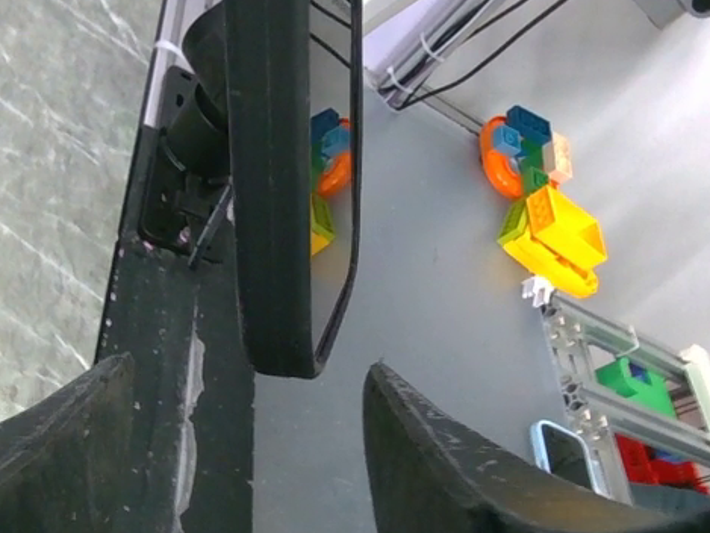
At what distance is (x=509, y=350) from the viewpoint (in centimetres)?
71.2

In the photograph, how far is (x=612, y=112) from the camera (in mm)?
1159

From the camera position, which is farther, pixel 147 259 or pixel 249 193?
pixel 147 259

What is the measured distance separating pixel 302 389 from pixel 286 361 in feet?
1.298

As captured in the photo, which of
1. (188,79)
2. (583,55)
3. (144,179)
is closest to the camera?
(144,179)

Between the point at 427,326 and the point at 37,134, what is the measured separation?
386mm

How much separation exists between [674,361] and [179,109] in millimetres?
741

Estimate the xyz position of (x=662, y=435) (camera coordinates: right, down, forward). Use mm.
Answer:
(358, 200, 806)

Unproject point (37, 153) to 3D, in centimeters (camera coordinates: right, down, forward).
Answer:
(-23.0, -8.2, 45.0)

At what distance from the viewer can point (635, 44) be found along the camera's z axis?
3.418 feet

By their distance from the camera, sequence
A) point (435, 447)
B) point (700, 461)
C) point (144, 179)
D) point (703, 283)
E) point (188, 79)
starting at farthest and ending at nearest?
point (703, 283) → point (700, 461) → point (188, 79) → point (144, 179) → point (435, 447)

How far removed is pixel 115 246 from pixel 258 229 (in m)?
0.389

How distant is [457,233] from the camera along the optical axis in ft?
2.526

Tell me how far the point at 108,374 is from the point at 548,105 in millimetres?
1097

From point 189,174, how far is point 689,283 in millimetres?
1462

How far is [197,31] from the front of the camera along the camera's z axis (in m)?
0.442

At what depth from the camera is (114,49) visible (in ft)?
1.839

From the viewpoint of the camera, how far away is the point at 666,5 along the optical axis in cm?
74.9

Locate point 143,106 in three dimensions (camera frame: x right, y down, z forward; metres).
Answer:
(-0.182, -0.137, 0.547)

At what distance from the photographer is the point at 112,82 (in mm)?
538

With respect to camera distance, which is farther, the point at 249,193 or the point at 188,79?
the point at 188,79

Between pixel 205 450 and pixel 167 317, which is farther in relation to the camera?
pixel 167 317

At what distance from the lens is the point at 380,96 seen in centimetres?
82.3
